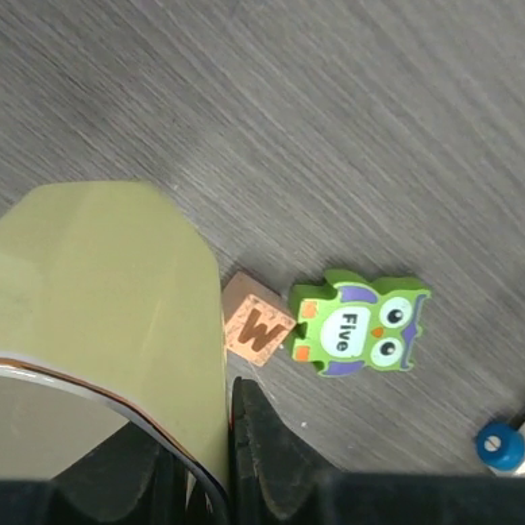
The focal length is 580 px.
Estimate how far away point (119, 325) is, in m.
0.098
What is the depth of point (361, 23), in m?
0.258
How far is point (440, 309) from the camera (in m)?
0.325
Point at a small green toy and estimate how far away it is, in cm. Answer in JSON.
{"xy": [356, 331], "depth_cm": 30.2}
